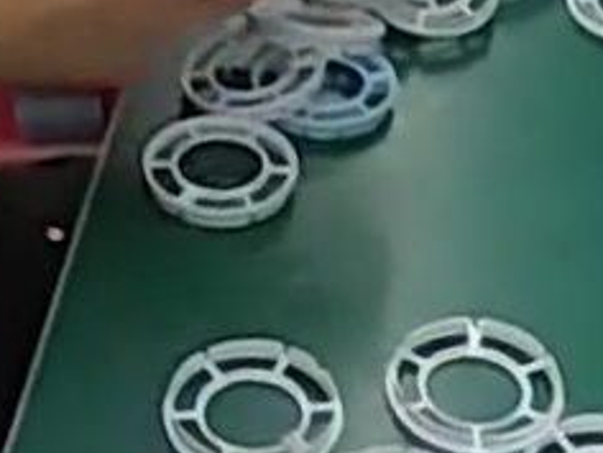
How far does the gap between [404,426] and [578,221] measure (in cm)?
12.1

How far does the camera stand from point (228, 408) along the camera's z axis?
20.61 inches

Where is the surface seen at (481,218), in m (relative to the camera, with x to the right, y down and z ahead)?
(0.061, -0.003, 0.608)

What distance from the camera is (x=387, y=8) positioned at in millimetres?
670

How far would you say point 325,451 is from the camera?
0.507 m

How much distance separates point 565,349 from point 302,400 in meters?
0.094

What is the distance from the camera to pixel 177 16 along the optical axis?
563 mm

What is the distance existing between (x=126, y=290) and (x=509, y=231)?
13.1cm

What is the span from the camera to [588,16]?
27.56 inches

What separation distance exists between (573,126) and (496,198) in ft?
0.165

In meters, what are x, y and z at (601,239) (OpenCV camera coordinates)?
(0.101, 0.004, 0.598)

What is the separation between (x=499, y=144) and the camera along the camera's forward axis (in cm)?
63.3

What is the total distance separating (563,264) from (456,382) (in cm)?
7.0

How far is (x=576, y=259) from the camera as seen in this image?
595 mm

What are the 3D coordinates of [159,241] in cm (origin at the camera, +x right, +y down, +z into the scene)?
(-4.8, 0.5, 59.2)

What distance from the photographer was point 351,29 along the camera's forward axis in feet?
2.135

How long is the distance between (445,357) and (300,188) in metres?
0.087

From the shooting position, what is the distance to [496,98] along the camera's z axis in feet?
2.164
